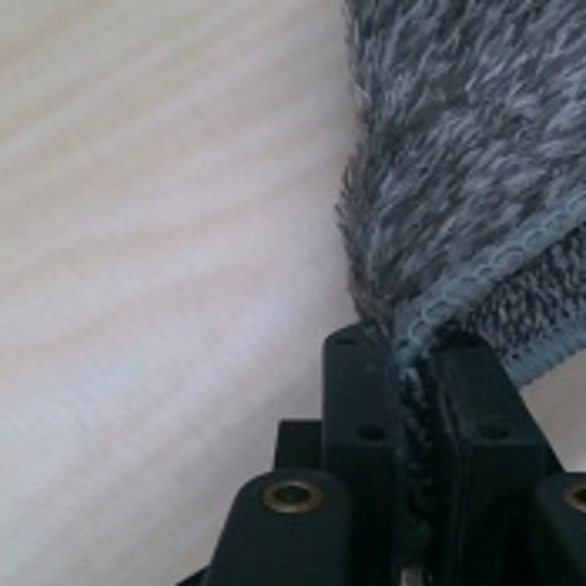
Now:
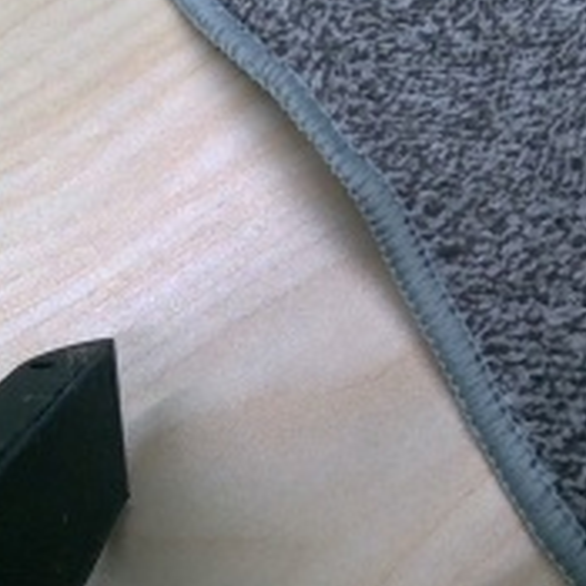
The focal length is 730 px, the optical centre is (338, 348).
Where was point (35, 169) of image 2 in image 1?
out of view
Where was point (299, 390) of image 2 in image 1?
[15, 353]
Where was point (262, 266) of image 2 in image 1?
out of view
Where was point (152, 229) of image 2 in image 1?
out of view
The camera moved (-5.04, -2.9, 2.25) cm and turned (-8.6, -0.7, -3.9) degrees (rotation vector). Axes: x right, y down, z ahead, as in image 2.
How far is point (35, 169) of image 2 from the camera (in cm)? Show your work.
Match in image 1: out of view, so can't triangulate
Estimated depth ~ 11.9 cm
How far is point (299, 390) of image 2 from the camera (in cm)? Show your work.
Match in image 1: (15, 353)
Lens distortion: small
Without the rotation = (15, 353) rotated by (8.6, 0.7, 3.9) degrees = (26, 221)
Disparity in x = 26 - 299 = -273 px
Pixels from centre = 26 - 338 = -312 px
Depth = (focal length * move right - pixels from centre * move ahead) / disparity = (730 * (-5.04) - (-312) * 2.25) / (-273) = (-3679.2 - (-702)) / (-273) = -2977.2 / (-273) = 10.9 cm
